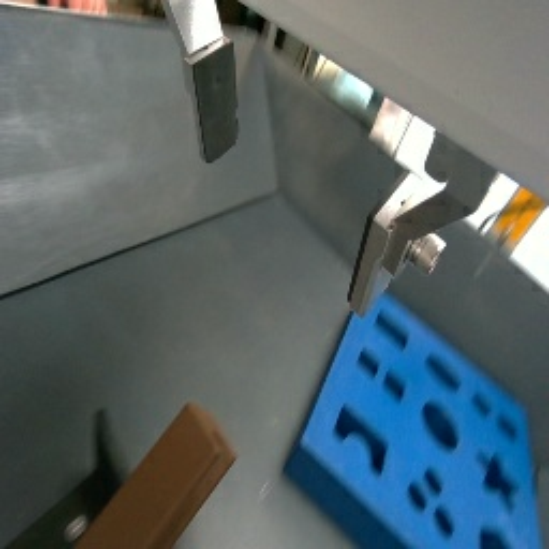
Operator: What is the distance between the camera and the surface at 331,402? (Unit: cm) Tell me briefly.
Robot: Approximately 33 cm.
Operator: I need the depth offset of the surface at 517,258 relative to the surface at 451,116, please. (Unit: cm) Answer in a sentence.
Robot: The surface at 517,258 sits 40 cm further back.
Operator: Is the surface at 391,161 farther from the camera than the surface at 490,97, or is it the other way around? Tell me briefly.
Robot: Looks like the surface at 391,161.
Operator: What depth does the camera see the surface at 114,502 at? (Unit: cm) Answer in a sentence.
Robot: That's 17 cm.
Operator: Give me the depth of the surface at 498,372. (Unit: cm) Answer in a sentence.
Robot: It's roughly 46 cm from the lens.
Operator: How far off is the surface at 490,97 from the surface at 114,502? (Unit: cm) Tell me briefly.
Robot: About 20 cm apart.
